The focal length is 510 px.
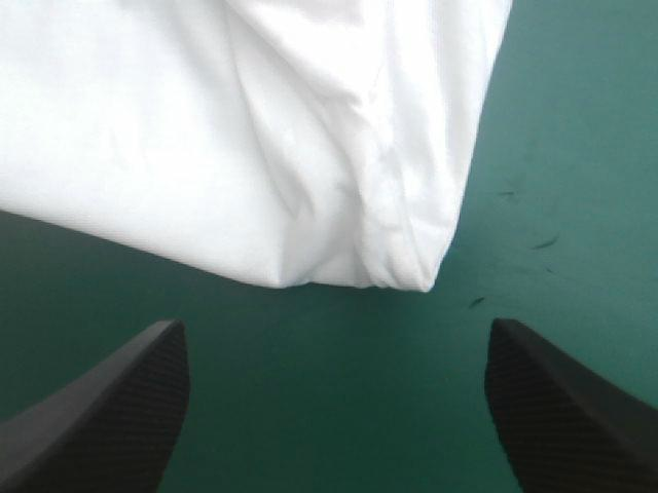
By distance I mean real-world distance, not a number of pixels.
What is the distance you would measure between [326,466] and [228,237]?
10.1 centimetres

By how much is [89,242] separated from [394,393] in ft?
0.427

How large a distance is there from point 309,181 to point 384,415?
0.096 m

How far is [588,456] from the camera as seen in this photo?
0.257ft

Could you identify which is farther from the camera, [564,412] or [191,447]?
[191,447]

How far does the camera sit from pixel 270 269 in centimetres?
18.5

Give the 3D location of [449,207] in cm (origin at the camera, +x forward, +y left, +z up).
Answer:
(17.8, -4.3, 0.5)

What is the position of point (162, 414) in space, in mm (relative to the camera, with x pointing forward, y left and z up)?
(107, 34, -40)

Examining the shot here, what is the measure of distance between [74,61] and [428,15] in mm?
123

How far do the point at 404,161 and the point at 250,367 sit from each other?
0.099 meters

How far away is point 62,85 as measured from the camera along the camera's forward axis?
0.592 ft

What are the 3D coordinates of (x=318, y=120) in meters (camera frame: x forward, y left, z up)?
(0.176, 0.003, 0.035)

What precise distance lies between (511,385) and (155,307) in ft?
0.455

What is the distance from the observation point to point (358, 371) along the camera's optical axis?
0.646 feet

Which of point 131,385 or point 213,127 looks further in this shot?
point 213,127

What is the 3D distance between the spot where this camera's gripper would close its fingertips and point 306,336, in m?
0.075

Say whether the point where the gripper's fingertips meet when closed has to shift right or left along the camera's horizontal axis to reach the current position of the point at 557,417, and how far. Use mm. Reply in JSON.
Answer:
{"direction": "right", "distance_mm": 38}

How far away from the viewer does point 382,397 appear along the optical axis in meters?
0.198

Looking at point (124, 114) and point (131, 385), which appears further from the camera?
point (124, 114)

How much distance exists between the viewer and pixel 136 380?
94 mm

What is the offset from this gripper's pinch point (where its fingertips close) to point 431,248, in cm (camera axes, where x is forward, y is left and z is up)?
(5.5, -3.5, 2.3)

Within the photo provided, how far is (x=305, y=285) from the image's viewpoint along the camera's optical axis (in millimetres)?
193

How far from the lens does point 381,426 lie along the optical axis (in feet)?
0.657

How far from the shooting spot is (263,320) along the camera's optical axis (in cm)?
19.6

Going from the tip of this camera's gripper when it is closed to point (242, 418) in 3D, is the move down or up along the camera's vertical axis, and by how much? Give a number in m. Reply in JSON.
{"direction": "down", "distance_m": 0.046}
